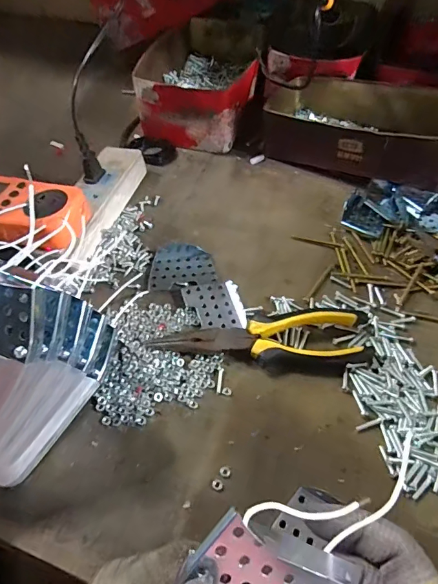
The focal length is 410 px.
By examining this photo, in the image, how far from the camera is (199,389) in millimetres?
347

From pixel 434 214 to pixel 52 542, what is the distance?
0.46 m

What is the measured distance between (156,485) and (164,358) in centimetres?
10.1

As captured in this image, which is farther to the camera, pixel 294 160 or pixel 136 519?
pixel 294 160

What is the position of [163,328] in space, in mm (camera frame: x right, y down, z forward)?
(-52, 34, 384)

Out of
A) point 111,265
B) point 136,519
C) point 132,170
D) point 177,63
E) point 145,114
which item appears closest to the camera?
point 136,519

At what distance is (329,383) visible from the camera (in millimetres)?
352

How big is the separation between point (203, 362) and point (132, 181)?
9.52 inches

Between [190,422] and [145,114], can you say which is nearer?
[190,422]

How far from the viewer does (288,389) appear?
0.35 m

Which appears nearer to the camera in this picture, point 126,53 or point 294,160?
point 294,160

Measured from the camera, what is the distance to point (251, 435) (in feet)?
1.06

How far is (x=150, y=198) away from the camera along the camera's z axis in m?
0.49

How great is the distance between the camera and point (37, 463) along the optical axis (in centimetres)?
30.9

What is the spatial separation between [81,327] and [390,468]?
0.25 m

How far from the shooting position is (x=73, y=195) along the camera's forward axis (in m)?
0.40

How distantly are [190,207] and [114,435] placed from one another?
274mm

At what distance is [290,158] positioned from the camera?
548 mm

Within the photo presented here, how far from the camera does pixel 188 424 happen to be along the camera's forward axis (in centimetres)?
32.9

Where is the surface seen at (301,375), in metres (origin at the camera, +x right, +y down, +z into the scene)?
(0.071, 0.072, 0.357)

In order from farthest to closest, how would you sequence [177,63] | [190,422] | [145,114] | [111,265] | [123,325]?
[177,63], [145,114], [111,265], [123,325], [190,422]

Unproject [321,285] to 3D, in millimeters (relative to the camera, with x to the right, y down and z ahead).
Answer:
(102, -7, 413)

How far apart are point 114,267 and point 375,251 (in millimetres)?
272
